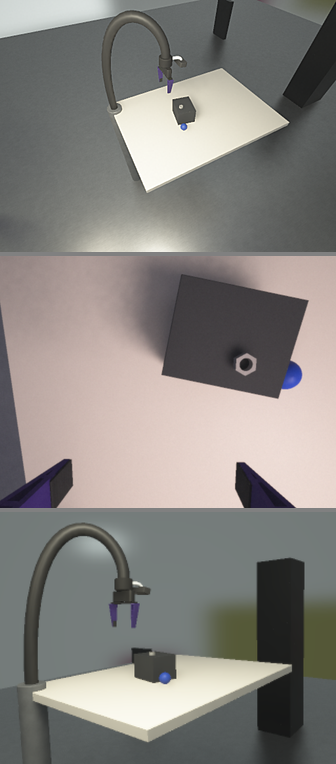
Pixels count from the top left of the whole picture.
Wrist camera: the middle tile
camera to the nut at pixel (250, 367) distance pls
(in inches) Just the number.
8.4
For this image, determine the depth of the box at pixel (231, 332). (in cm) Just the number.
21.2
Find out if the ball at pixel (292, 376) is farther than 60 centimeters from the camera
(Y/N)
N
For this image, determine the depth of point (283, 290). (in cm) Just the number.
28.7
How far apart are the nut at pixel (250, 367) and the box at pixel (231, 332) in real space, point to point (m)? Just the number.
0.039
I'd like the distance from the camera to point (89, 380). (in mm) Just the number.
318
